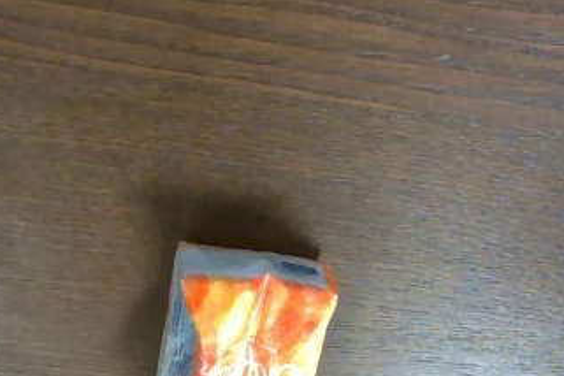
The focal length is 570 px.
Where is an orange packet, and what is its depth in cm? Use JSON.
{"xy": [252, 306], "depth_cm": 17.5}
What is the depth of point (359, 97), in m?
0.175
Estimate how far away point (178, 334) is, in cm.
18.7
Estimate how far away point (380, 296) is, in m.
0.204
